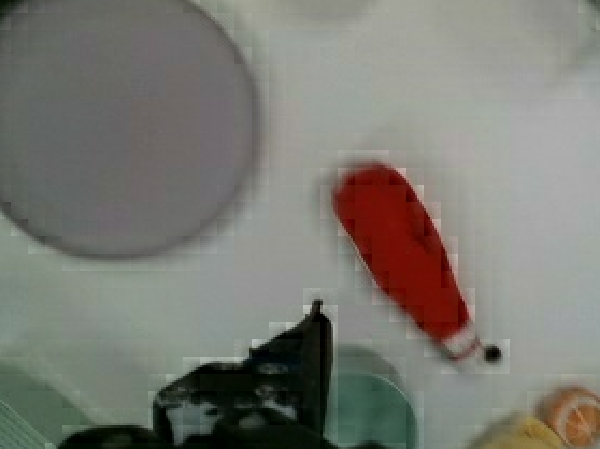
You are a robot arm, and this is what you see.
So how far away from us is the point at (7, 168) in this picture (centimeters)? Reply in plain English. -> That's 51.2 cm.
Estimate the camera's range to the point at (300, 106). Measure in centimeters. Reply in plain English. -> Close to 54.5 cm.
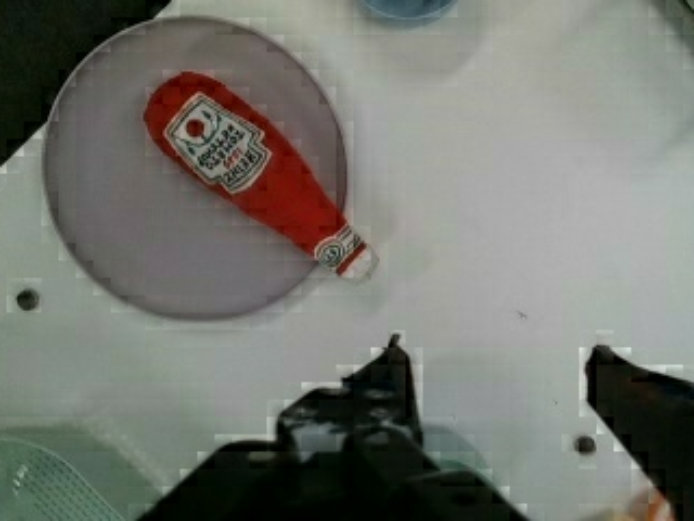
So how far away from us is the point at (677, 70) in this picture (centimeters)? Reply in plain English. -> That's 55.8 cm.
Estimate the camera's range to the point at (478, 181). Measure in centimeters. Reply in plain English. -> Close to 55.2 cm.
